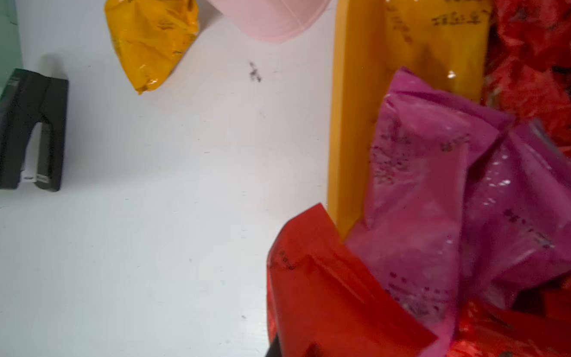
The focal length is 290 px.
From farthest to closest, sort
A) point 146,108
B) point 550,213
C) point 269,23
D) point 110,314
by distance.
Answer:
1. point 110,314
2. point 146,108
3. point 269,23
4. point 550,213

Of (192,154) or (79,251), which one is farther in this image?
(79,251)

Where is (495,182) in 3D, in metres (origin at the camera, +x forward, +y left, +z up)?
(0.114, -0.089, -0.001)

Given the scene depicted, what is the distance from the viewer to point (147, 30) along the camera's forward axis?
21.5 centimetres

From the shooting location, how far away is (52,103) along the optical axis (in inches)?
11.35

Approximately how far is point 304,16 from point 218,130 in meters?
0.10

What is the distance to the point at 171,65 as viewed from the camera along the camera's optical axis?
0.23 m

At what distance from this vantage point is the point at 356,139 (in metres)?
0.14

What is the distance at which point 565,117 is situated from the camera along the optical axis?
0.12m

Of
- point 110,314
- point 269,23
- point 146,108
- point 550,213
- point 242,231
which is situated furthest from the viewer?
point 110,314

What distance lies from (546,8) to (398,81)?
0.06m

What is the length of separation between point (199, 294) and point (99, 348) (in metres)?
0.13

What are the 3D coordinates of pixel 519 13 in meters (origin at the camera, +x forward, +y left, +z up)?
(0.112, -0.098, 0.064)

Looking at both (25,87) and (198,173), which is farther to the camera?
(25,87)

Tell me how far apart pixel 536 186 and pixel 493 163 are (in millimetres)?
17

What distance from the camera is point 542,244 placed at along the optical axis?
0.351ft

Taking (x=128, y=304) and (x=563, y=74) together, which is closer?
(x=563, y=74)

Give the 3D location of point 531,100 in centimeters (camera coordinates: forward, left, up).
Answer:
(12.1, -11.1, 3.3)

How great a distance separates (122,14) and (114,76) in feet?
0.27

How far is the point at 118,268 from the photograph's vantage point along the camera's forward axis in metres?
0.28

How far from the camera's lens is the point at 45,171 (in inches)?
11.72

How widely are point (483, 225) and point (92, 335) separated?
13.78 inches

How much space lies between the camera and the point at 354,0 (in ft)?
0.43
